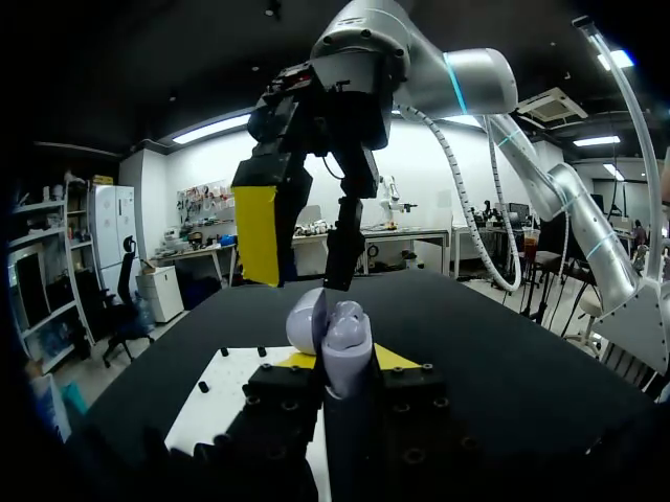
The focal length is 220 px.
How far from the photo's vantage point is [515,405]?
14.1 centimetres

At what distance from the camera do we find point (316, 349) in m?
0.101

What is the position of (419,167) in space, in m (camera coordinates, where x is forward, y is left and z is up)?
(2.990, -1.029, 1.436)

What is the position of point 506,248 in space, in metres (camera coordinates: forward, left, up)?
(2.895, -2.483, 0.240)

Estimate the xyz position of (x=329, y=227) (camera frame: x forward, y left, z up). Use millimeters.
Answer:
(2723, 267, 448)

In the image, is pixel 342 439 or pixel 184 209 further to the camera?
pixel 184 209

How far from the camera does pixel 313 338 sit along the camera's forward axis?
99 millimetres

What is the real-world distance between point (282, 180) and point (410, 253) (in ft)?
10.090

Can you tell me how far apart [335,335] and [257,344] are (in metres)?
0.269

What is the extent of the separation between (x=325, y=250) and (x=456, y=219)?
2070 millimetres

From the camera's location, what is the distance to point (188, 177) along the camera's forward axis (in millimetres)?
2668

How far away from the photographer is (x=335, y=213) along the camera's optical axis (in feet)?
9.812

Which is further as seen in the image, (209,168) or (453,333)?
(209,168)

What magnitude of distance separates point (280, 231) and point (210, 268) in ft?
11.055

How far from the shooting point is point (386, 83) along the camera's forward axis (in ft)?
0.410

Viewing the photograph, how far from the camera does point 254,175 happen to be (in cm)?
7.3

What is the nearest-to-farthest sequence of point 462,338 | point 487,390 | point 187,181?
point 487,390
point 462,338
point 187,181

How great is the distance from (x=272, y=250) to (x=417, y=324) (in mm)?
322

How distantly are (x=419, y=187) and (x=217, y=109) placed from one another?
3213 millimetres

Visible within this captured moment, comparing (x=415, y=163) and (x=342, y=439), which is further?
(x=415, y=163)

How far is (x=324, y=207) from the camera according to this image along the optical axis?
2966 mm

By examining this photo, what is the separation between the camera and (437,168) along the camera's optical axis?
301.0 centimetres

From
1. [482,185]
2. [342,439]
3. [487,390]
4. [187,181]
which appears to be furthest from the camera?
[482,185]
